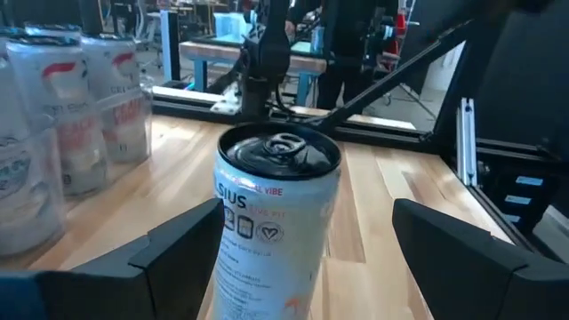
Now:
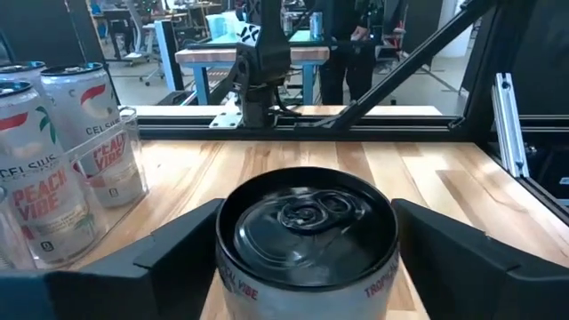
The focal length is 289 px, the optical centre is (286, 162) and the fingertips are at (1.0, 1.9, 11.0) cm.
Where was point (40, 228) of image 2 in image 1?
[65, 162]
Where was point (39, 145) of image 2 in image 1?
[78, 91]
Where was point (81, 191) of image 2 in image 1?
[100, 139]
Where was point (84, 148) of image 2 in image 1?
[109, 102]
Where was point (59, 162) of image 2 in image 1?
[89, 109]
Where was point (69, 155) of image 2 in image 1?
[98, 105]
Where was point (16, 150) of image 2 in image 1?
[60, 92]
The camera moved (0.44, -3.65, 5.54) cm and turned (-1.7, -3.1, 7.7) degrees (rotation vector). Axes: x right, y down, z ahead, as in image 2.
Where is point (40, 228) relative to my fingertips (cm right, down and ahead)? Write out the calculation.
Same point in image 1: (65, 162)
Lens distortion: small
Corrected for the turn = (65, 162) rotated by (1.7, 3.1, -7.7) degrees = (90, 181)
Disparity in x = 90 - 40 = 50 px
Pixels from centre = 90 - 286 = -196 px
Depth = (focal length * move right - pixels from centre * move ahead) / disparity = (289 * 0.44 - (-196) * 5.54) / 50 = (127.16 - (-1085.84)) / 50 = 1213 / 50 = 24.3 cm
Right of the camera: about -21.0 cm
Down from the camera: about 5.7 cm
From the fingertips = (right, down, depth) - fingertips = (-21.0, 5.7, 24.3) - (1.0, 1.9, 11.0) = (-22.0, 3.8, 13.3) cm
Would closing now pinch that exact spot? no
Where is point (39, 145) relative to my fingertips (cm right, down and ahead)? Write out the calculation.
Same point in image 1: (78, 91)
Lens distortion: small
Corrected for the turn = (78, 91) rotated by (1.7, 3.1, -7.7) degrees = (92, 111)
Disparity in x = 92 - 39 = 53 px
Pixels from centre = 92 - 286 = -194 px
Depth = (focal length * move right - pixels from centre * move ahead) / disparity = (289 * 0.44 - (-194) * 5.54) / 53 = (127.16 - (-1074.76)) / 53 = 1201.92 / 53 = 22.7 cm
Right of the camera: about -19.7 cm
Down from the camera: about -1.4 cm
From the fingertips = (right, down, depth) - fingertips = (-19.7, -1.4, 22.7) - (1.0, 1.9, 11.0) = (-20.7, -3.3, 11.7) cm
Would closing now pinch that exact spot? no
